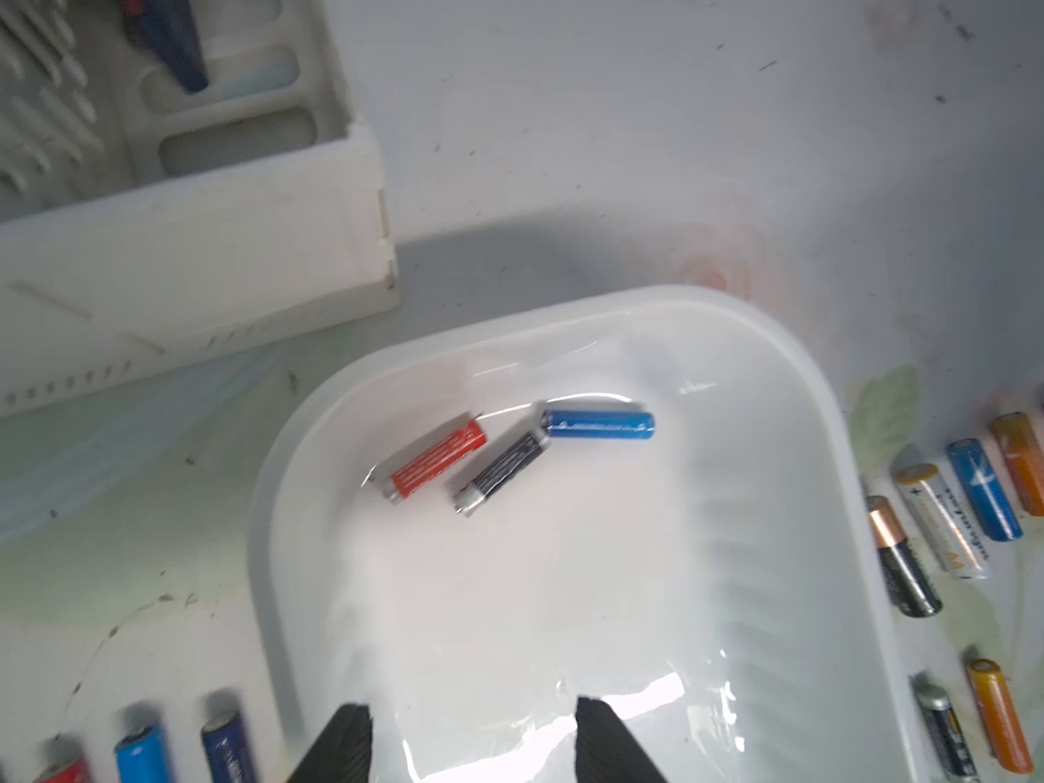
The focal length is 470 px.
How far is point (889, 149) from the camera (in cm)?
20.3
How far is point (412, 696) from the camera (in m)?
0.173
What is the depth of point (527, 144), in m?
0.186
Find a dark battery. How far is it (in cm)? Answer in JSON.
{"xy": [221, 734], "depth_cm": 16.1}
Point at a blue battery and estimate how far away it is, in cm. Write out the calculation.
Position in the image: (968, 460)
Edges: (959, 440), (1008, 540)
Size in the image = sqrt((1008 - 959)**2 + (540 - 440)**2) = 111 px
Actual size ~ 4.6 cm
Distance from the camera = focal length * actual size / size in the image = 470 * 4.6 / 111 = 19.5 cm
